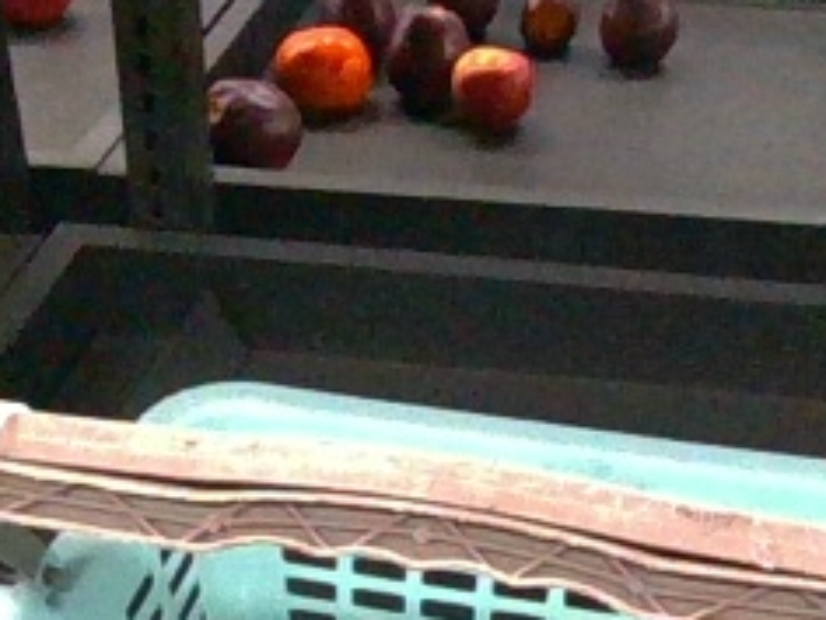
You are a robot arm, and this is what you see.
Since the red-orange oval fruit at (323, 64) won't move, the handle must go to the left in the image to meet it.
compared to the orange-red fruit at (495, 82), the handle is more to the right in this shot.
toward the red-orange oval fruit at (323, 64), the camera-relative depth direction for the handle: farther
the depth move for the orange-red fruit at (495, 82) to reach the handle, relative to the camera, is closer
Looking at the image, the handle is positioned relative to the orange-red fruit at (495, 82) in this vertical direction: down.
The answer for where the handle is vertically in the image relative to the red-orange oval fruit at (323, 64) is down.
